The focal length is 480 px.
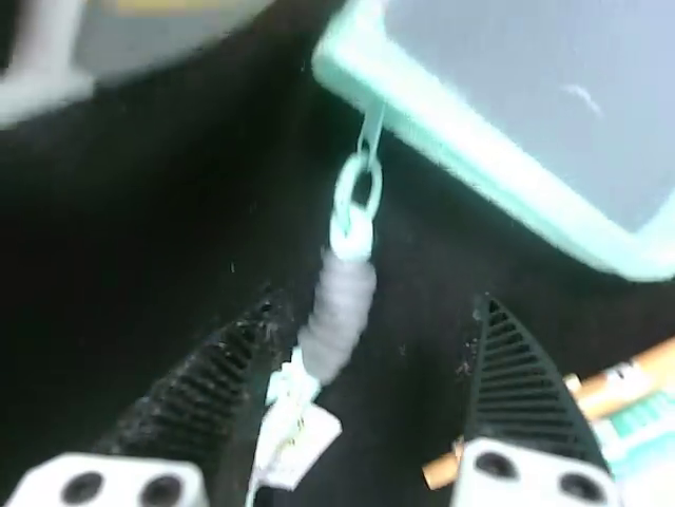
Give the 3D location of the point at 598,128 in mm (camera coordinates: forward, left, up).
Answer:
(147, -82, 37)

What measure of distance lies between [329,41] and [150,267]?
85 millimetres

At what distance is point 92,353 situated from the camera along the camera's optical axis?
0.15 metres

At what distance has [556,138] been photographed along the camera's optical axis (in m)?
0.15

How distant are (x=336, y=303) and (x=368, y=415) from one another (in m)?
0.04

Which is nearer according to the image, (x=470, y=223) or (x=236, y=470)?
(x=236, y=470)

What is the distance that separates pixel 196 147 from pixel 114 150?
0.02 meters

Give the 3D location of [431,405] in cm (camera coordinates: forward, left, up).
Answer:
(16.0, -3.3, -5.2)

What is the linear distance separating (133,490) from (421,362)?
0.342 ft

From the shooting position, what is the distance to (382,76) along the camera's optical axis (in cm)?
13.8

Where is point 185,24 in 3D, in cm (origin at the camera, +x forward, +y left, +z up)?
(13.7, 4.1, 6.3)

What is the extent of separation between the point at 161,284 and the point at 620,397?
147mm

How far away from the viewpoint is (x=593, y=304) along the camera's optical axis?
156mm

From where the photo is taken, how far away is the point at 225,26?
0.14 meters

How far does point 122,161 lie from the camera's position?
14.2 cm

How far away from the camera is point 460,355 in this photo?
158 millimetres

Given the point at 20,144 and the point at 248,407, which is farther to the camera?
the point at 20,144

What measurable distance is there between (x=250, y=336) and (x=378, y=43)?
0.293 ft

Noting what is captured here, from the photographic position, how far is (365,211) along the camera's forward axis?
14.7 cm

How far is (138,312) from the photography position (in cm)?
14.9

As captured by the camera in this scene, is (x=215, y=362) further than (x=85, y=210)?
No
